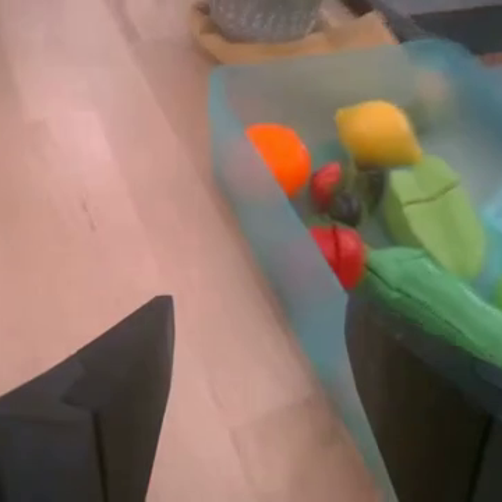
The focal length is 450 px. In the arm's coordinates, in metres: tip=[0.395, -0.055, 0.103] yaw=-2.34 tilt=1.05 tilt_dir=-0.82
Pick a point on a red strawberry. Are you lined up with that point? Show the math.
Red strawberry: pixel (325, 181)
Where the gripper would land if lowered vertically: (220, 458)
Error right in the picture: about 0.060 m
Error up in the picture: about 0.150 m
Picture right, in the arm's axes = (cos(yaw), sin(yaw)) = (cos(-2.34), sin(-2.34)) = (-0.696, -0.718)
Picture up, in the arm's axes = (-sin(yaw), cos(yaw)) = (0.718, -0.696)
Move = error right * picture right + error up * picture up = 0.060 * (-0.696, -0.718) + 0.150 * (0.718, -0.696) = (0.066, -0.147) m
New position = tip + move = (0.395, -0.055) + (0.066, -0.147) = (0.461, -0.202) m
Length of the move = sqrt(0.066^2 + (-0.147)^2) = 0.161 m
Lined up (within 0.02 m)? 0.161 >= 0.02, so no
